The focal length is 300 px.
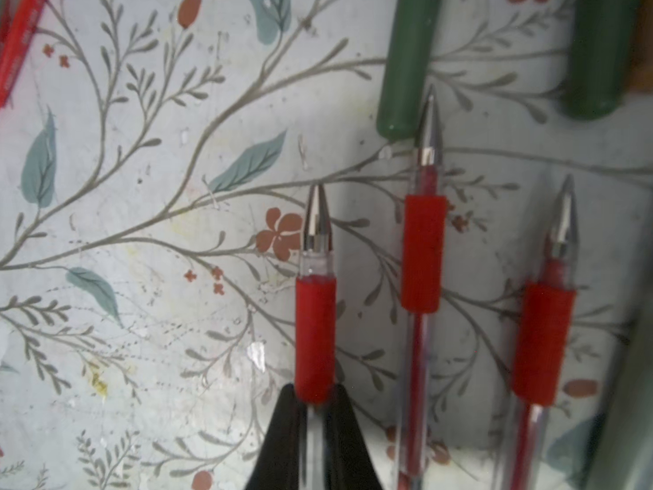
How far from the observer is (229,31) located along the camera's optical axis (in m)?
0.085

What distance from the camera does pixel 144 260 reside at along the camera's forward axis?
0.102 metres

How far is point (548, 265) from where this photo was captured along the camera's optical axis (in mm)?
78

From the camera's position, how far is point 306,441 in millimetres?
79

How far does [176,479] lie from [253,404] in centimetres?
4.6

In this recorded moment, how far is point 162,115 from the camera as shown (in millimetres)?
93

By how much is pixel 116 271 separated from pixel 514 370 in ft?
0.427

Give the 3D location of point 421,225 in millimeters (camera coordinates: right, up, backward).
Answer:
(24, 5, -78)

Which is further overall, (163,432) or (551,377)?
(163,432)

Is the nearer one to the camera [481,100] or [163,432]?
[481,100]

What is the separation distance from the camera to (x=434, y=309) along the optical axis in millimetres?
82

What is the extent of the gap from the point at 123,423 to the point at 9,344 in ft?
0.184

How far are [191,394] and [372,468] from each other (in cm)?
7.2

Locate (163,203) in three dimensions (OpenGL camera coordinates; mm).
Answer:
(-55, 13, -97)

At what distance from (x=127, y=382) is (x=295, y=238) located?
8.4cm

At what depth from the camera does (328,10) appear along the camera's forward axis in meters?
0.081

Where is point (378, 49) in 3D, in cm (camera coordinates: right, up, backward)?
(1.4, 5.0, -8.1)

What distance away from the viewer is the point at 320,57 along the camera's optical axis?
8.3 cm

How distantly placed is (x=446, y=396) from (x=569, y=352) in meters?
0.036

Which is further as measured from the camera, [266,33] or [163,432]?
[163,432]

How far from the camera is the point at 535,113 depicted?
3.05 inches
